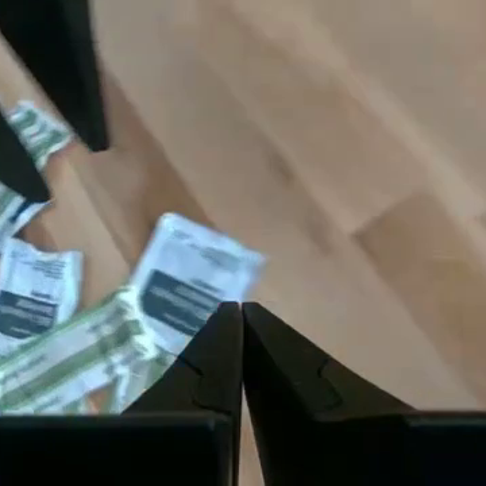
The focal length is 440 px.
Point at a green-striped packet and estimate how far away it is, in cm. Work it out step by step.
Location: (89, 351)
Opposite edges: (51, 330), (88, 393)
Size in the image = √((88 - 51)² + (393 - 330)²) = 73 px
Real size ≈ 3.4 cm
Distance from the camera = focal length · real size / size in the image = 440 · 3.4 / 73 = 20.5 cm
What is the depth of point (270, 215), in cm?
19.5
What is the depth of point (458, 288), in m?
0.17
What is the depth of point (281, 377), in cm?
6.8
